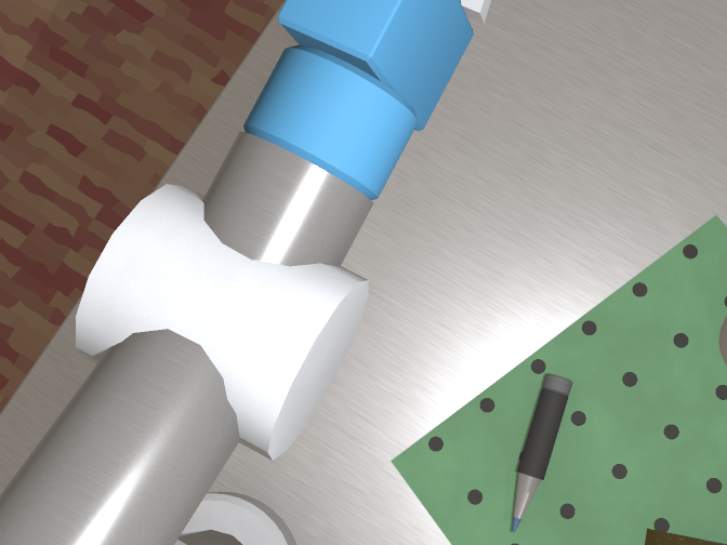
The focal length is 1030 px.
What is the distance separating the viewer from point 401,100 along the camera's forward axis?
0.408 m

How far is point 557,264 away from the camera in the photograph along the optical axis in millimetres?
689

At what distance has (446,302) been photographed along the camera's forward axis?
693mm

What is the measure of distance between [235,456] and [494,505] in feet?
0.572

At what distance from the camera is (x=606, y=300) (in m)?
0.680

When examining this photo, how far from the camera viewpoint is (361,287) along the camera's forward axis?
1.359 feet

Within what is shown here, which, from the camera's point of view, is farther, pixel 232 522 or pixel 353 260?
pixel 353 260

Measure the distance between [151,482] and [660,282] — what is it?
0.419 m

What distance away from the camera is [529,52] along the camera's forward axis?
0.716 meters

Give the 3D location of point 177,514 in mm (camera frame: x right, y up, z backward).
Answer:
(-67, -87, -374)

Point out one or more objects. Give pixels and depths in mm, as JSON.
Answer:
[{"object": "marker", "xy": [540, 441], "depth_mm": 652}]

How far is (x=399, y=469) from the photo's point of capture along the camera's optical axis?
677 mm

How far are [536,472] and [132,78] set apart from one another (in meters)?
1.009

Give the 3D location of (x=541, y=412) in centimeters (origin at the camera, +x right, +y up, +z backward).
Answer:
(11.3, -8.9, -65.6)

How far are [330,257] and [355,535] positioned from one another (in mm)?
319

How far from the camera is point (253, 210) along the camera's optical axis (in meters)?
0.396
